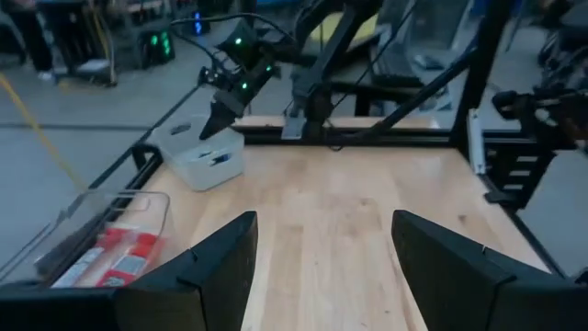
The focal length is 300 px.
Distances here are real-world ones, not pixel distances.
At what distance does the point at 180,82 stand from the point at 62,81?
1660mm

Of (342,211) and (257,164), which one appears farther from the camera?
(257,164)

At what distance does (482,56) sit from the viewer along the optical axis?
2.017 feet

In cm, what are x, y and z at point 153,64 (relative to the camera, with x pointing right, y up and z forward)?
(-223.6, 162.9, 463.9)

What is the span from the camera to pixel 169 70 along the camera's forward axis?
172.36 inches

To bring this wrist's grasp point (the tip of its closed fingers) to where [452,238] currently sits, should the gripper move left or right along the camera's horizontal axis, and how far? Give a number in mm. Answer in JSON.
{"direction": "right", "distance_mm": 32}

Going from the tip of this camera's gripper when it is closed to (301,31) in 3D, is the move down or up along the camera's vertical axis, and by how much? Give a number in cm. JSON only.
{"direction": "up", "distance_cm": 29.9}

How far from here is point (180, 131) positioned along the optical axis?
723 mm

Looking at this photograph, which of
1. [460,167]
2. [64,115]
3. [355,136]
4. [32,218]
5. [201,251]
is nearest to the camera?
[201,251]

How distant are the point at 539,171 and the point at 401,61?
544 mm

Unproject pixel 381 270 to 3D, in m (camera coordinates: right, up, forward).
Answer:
(0.128, -0.153, 0.446)

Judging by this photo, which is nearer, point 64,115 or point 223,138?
point 223,138

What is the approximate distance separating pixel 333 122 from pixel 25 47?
16.209 feet

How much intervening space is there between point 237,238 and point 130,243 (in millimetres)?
442

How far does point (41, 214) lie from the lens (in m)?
1.837

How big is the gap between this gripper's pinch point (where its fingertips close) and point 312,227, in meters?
0.424

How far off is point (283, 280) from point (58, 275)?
1.054 ft

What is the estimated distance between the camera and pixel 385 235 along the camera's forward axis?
1.653 feet

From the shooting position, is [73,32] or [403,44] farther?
[73,32]

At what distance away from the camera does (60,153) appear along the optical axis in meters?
2.468

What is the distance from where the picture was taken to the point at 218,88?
1.866 ft

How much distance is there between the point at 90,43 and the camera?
4009mm

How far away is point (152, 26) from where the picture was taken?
4.600 metres

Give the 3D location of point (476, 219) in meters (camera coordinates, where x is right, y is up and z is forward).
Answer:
(0.323, -0.091, 0.530)

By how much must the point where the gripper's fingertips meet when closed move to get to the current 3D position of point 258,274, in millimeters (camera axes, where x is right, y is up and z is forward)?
(-67, -139, 336)

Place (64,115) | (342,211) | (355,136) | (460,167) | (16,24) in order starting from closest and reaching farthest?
(342,211)
(460,167)
(355,136)
(64,115)
(16,24)

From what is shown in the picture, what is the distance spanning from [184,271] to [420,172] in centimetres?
66.1
